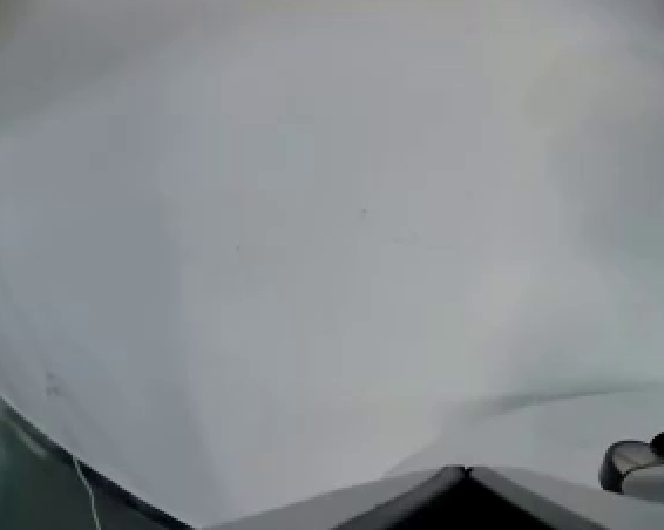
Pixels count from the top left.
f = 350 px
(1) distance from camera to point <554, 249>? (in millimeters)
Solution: 421 millimeters.
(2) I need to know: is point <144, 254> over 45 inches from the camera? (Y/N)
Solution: N.
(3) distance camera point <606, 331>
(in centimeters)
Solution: 39.2 centimeters.
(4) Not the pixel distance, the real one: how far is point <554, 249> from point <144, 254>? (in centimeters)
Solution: 82.7 centimeters.
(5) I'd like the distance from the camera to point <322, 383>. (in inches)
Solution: 25.0 inches.
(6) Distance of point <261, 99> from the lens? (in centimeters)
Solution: 61.9 centimeters.
